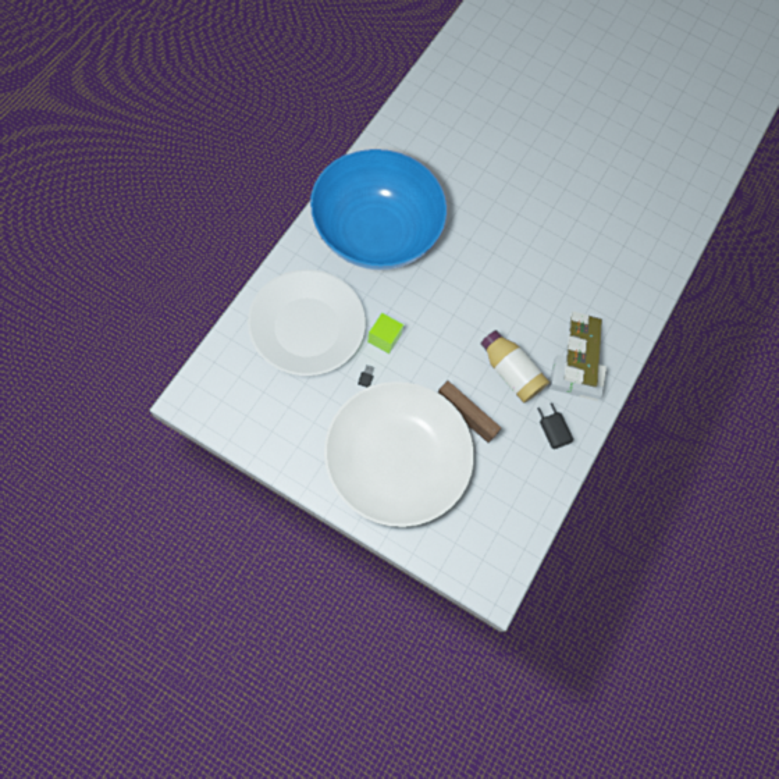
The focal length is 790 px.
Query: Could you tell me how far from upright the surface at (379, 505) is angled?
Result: About 57°.
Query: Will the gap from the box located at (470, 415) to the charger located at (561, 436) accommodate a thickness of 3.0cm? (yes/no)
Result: Yes.
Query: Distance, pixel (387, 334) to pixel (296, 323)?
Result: About 12.6cm.
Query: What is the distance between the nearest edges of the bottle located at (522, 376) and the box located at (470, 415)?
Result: About 5.1cm.
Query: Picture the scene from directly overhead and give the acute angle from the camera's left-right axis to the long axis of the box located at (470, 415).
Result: About 43°.
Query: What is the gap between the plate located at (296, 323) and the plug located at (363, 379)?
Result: About 2.4cm.
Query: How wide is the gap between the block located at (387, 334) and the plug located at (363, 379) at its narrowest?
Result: About 2.8cm.
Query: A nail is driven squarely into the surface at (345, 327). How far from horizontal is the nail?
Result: About 62°.
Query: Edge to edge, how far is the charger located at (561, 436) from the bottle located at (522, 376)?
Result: About 1.5cm.
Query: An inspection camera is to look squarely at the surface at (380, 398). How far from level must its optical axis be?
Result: About 49°.
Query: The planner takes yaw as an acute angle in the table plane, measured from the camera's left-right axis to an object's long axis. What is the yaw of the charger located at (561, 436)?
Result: About 69°.
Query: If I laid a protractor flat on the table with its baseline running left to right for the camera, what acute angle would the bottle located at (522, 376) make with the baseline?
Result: About 52°.
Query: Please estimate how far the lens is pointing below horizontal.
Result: About 69°.
